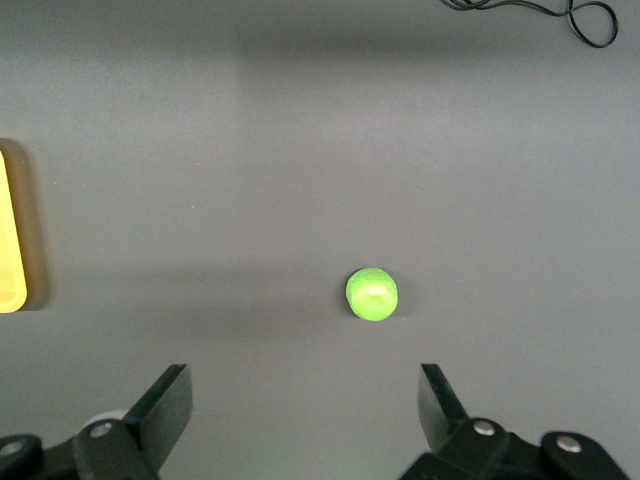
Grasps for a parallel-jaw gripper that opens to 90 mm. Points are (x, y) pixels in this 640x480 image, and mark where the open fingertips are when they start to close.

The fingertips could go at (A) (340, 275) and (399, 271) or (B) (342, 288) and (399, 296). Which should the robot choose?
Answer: B

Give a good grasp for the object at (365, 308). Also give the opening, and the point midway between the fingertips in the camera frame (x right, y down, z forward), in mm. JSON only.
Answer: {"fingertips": [[342, 303], [400, 282]], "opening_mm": 90, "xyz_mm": [72, 75, 569]}

